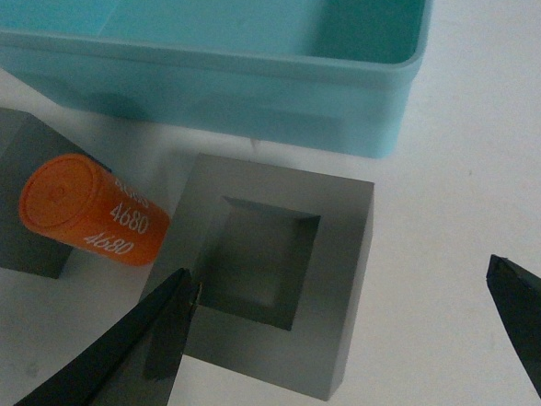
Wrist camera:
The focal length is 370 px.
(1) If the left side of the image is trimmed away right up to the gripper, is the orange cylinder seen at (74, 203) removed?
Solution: yes
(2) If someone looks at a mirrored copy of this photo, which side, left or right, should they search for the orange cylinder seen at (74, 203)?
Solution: right
